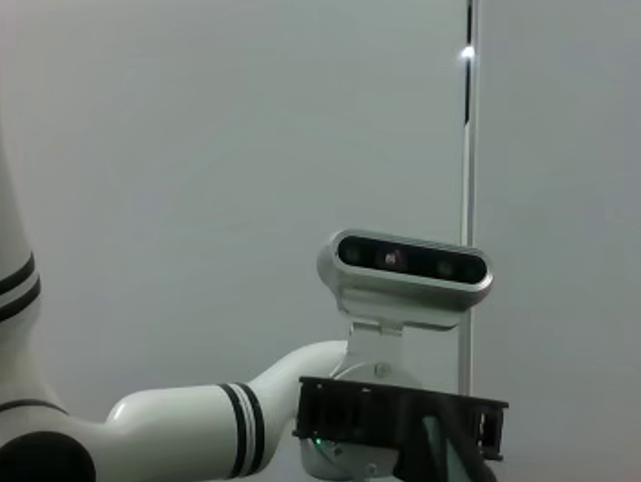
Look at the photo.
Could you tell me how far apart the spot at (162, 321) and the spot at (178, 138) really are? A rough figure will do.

0.15 m.

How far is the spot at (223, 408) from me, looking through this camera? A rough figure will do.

0.60 m.

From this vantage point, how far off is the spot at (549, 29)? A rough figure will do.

0.89 m.

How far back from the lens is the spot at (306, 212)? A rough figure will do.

0.89 m.

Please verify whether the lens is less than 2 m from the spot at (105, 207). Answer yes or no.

Yes.

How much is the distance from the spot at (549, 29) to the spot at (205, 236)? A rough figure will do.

0.32 m.

